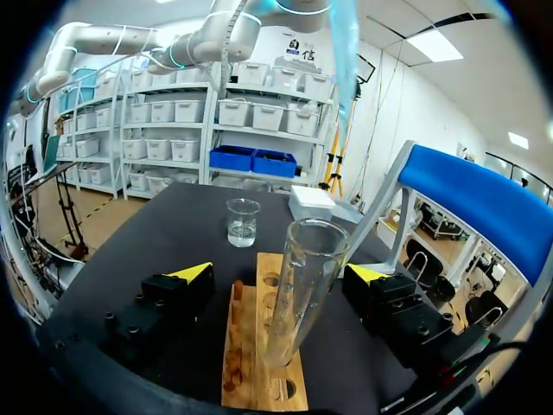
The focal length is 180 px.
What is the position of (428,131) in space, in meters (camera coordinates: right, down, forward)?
(2.579, -1.228, 2.221)

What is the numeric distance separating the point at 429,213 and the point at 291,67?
302.0 centimetres

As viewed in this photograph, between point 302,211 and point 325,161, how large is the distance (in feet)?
4.62

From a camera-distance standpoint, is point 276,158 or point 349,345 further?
point 276,158

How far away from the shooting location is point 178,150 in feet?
5.35

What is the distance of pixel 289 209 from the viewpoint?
561 mm

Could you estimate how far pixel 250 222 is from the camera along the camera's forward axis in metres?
0.34

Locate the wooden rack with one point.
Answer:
(259, 362)

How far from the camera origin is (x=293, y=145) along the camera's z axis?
7.200 feet

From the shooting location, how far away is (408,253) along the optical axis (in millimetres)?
905

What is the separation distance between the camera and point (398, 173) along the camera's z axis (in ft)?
0.78

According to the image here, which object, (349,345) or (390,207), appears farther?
(390,207)

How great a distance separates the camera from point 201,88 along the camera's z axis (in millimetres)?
1517

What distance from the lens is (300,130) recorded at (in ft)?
5.25

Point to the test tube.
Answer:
(307, 286)

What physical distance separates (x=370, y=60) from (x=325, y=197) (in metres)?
2.60

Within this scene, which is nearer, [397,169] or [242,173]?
[397,169]

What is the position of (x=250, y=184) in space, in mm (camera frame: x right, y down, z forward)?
(-350, -206, 2095)

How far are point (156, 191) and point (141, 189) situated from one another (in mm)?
311
